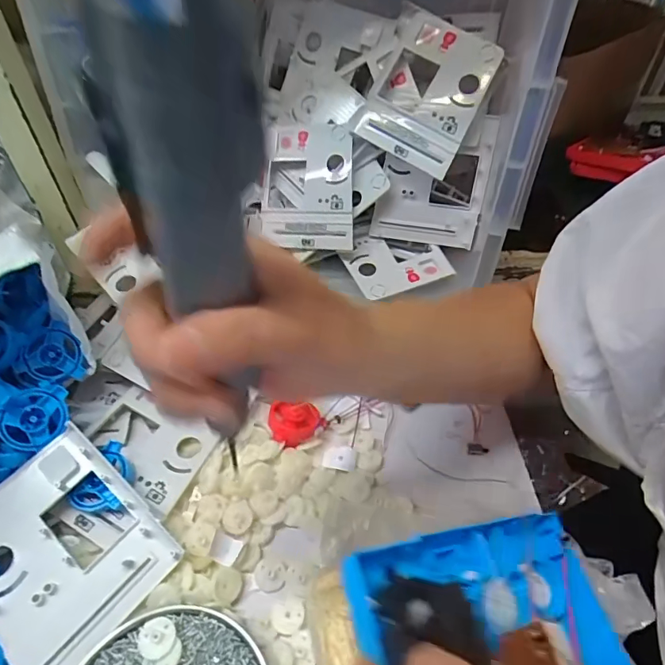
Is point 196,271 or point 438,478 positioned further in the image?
point 438,478

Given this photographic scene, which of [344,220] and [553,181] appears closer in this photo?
[344,220]

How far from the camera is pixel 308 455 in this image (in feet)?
1.348

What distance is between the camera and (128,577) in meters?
0.327

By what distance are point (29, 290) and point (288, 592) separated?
0.323 metres

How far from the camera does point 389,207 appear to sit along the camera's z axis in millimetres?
542

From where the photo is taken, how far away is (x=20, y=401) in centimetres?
37.0

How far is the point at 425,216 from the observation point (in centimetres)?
54.4

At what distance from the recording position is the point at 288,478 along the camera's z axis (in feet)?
1.316

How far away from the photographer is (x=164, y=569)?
1.076 ft

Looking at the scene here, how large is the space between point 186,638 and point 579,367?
1.056 feet

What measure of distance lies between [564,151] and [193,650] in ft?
2.553

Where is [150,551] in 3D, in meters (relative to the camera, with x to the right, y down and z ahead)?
(-0.132, 0.160, 0.333)

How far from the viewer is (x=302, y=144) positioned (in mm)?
552

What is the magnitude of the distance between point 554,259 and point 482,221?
0.226 meters

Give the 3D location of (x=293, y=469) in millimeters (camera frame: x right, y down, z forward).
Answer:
(-35, 121, 405)

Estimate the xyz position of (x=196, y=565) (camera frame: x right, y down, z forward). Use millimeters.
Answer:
(-102, 174, 342)

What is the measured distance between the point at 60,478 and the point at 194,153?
325 mm

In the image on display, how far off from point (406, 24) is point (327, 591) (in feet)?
2.101

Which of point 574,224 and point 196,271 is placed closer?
point 196,271

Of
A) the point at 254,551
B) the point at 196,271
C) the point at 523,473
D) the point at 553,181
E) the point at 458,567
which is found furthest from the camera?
the point at 553,181

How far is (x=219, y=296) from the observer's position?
0.170 meters

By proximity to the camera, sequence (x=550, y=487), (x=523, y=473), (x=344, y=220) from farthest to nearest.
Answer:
(x=550, y=487)
(x=344, y=220)
(x=523, y=473)
